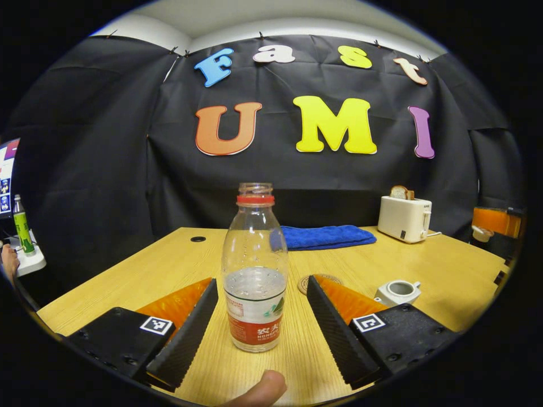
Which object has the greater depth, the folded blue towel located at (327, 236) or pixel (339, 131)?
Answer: pixel (339, 131)
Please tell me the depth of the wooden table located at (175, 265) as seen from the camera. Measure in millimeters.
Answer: approximately 343 millimeters
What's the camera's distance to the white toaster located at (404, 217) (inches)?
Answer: approximately 18.9 inches
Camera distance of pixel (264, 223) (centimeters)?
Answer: approximately 12.7 centimeters
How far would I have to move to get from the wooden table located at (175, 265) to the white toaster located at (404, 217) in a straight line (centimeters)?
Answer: approximately 67.8 centimeters
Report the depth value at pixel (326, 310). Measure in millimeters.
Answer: approximately 96 millimeters
